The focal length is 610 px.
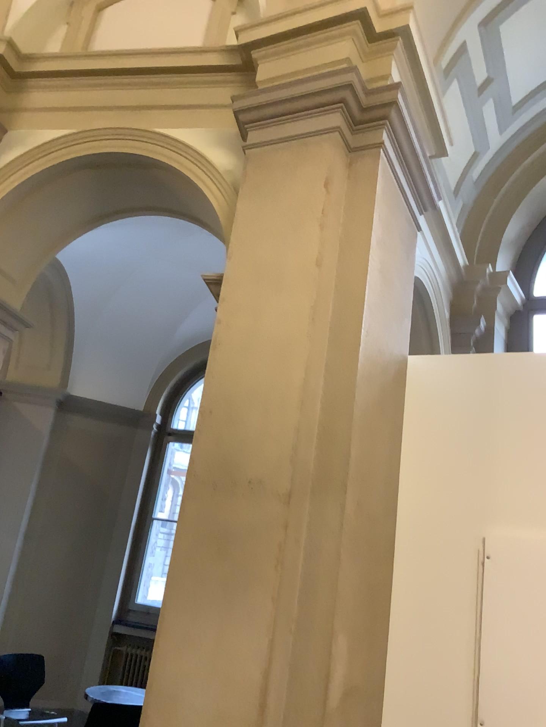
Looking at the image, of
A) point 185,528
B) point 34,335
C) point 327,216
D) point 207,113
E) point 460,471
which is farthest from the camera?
point 34,335

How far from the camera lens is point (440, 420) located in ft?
11.5

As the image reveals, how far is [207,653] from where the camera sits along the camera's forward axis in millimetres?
2459

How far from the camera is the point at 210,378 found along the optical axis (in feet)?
9.67

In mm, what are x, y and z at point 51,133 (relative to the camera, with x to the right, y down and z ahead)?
(-1450, -1485, 3963)

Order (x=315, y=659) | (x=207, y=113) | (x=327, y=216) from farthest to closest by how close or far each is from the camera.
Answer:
(x=207, y=113) → (x=327, y=216) → (x=315, y=659)

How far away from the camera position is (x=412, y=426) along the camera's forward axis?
3.59 m

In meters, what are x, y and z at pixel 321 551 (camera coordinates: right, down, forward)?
(0.20, 0.81, 2.60)

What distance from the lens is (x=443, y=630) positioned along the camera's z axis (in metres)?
3.11

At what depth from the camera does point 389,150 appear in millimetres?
3486

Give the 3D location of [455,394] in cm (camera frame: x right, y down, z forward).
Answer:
(105, 19, 354)

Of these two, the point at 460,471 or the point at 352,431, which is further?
the point at 460,471

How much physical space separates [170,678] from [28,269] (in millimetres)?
2949

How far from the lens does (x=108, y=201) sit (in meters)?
4.26

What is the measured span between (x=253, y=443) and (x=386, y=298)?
1.24 meters

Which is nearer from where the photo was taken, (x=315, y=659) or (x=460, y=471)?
(x=315, y=659)

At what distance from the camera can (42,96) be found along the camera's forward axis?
4039 mm

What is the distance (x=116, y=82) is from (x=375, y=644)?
366 cm

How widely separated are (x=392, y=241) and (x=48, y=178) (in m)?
2.23

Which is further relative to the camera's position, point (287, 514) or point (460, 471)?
point (460, 471)

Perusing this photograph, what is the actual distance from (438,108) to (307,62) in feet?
3.05

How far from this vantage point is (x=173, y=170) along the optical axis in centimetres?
380

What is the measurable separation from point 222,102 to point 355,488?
252 centimetres
